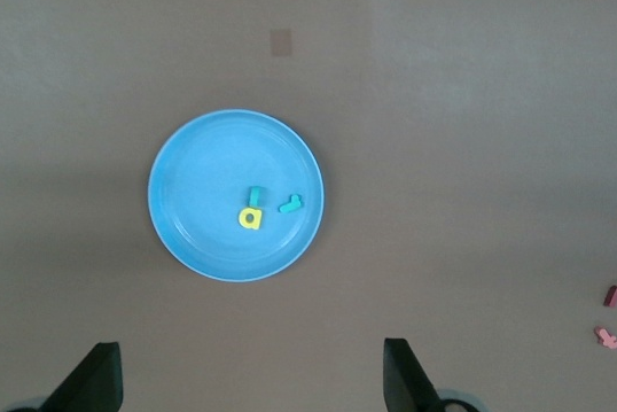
Is the blue plate more than 40 cm wide, edge to edge? Return a boolean.
Answer:
False
Quick one: depth of the blue plate?
Answer:
It's roughly 51.1 cm from the lens.
